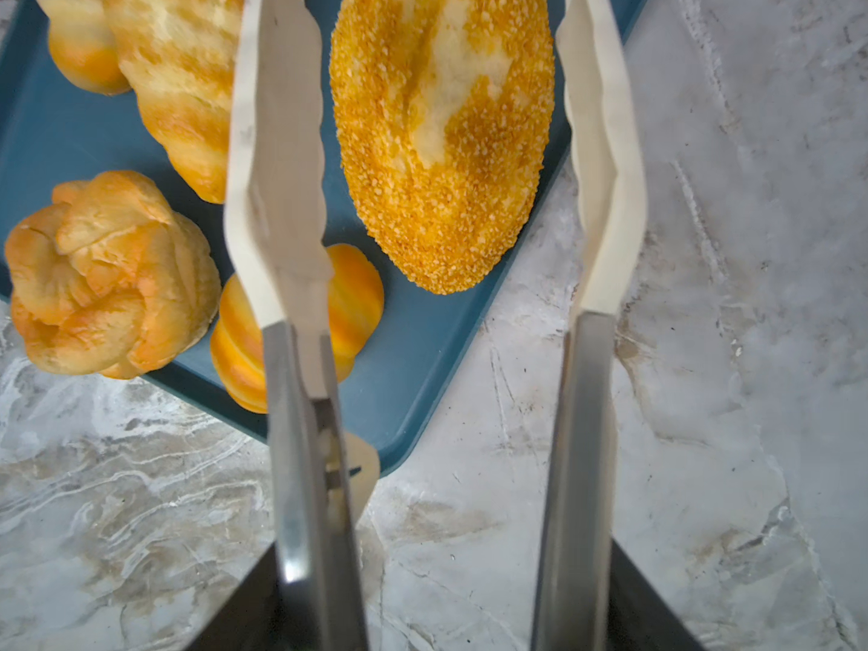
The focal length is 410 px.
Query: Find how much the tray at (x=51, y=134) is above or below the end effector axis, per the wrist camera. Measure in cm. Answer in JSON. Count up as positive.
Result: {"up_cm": 6.1}
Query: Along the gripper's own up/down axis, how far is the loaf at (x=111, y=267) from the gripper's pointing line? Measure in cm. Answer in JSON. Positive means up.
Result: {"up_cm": 1.5}
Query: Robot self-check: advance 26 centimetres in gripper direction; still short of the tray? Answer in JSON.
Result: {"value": false}
